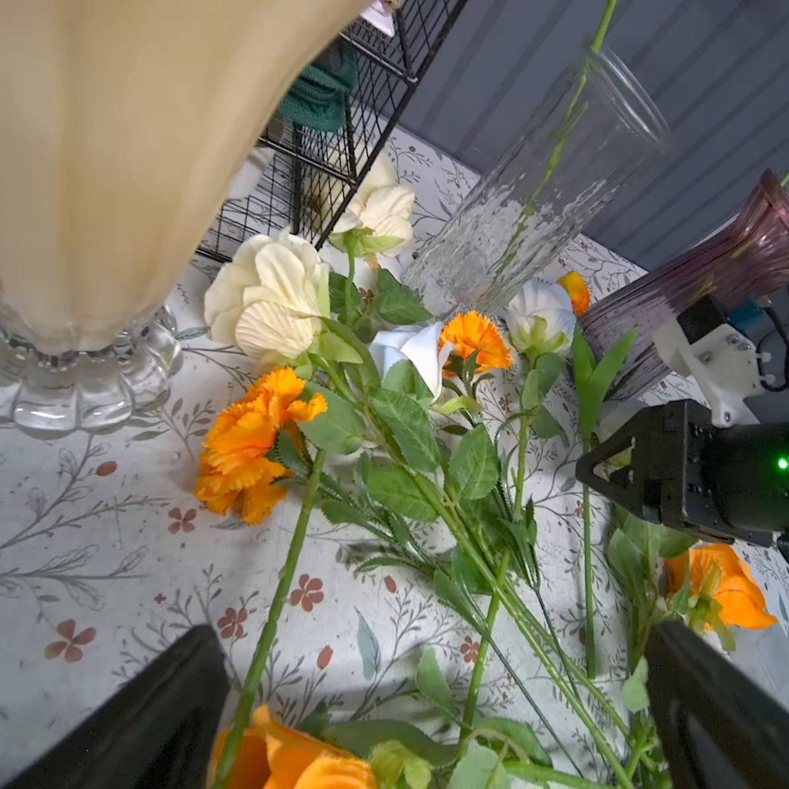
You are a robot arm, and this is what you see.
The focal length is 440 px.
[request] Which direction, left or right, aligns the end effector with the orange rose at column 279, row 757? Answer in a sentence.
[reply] To center on the orange rose at column 279, row 757, the arm must translate left.
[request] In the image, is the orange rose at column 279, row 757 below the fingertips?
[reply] Yes.
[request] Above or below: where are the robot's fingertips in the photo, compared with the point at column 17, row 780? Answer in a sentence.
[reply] The robot's fingertips appear above the point at column 17, row 780 in the photo.
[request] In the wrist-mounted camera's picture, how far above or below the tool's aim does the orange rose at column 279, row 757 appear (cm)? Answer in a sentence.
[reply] In the wrist camera image, the vertical offset of the orange rose at column 279, row 757 from the gripper's pointing line is 7.3 cm down.
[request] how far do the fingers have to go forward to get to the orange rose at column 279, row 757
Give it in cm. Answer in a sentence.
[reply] Along the gripper's pointing direction, the orange rose at column 279, row 757 lies ahead of the fingertips by 1.5 cm.
